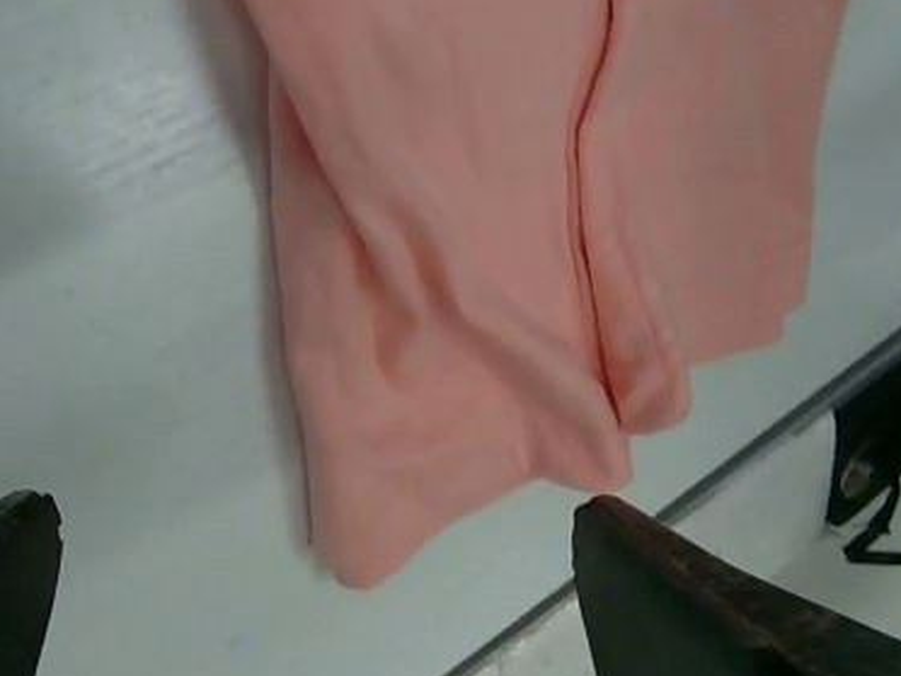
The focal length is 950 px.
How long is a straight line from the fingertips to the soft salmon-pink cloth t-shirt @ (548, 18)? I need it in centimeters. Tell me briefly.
roughly 14.9 cm
